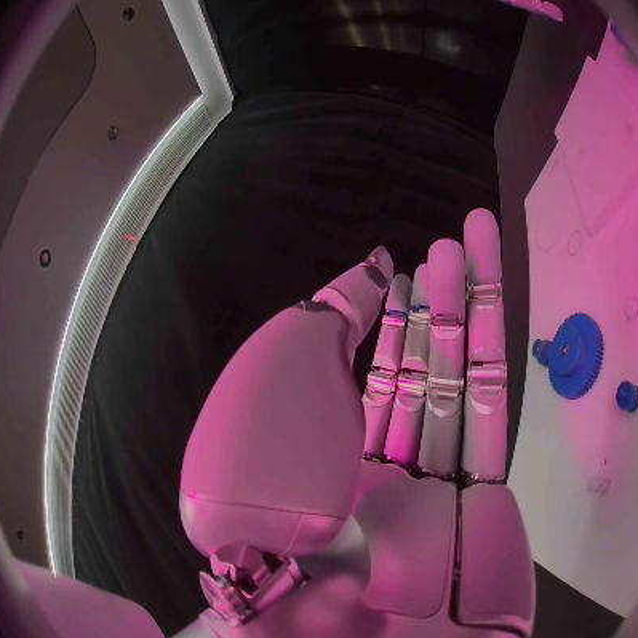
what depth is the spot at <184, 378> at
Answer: 669 mm.
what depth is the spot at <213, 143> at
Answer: 1099 mm.
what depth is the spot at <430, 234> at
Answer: 619 mm.
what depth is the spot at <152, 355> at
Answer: 730 mm.
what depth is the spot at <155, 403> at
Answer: 668 mm.
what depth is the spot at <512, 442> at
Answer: 179 mm.
